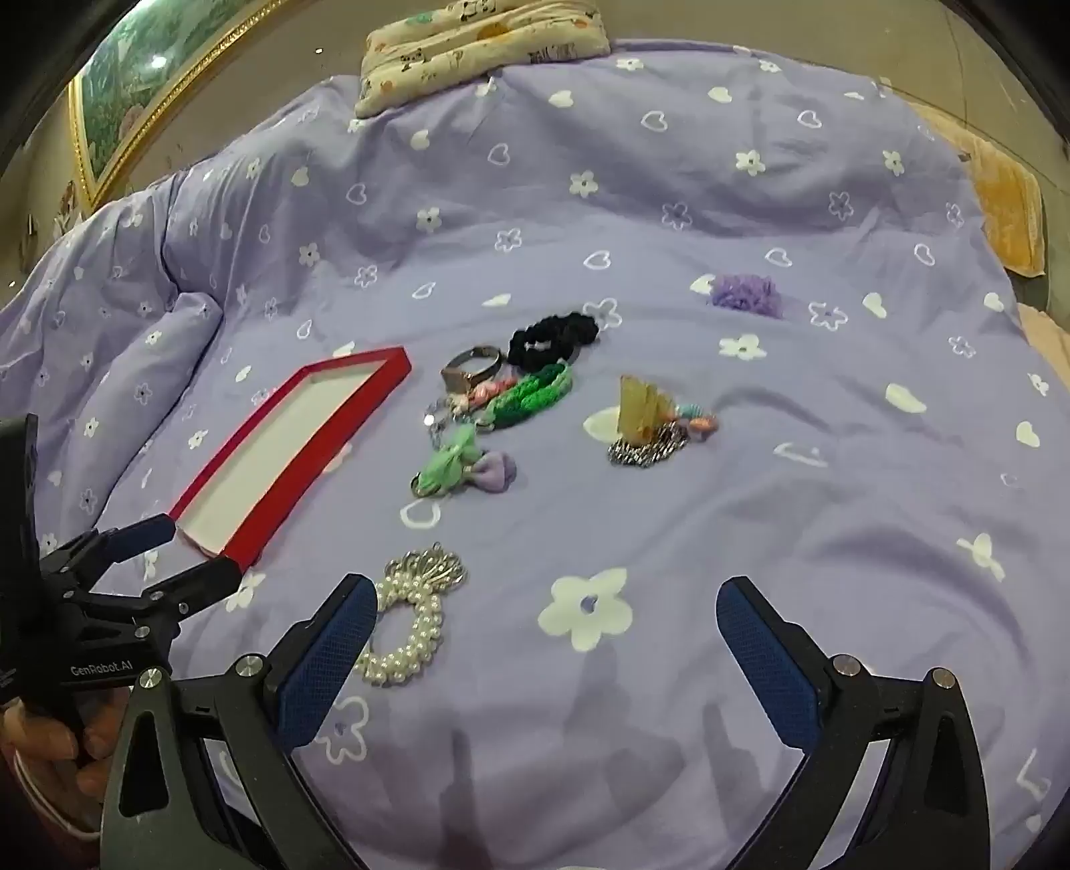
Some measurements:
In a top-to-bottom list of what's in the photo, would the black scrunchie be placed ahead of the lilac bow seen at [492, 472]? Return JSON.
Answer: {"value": "yes"}
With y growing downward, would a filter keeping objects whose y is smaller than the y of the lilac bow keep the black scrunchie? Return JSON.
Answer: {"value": "yes"}
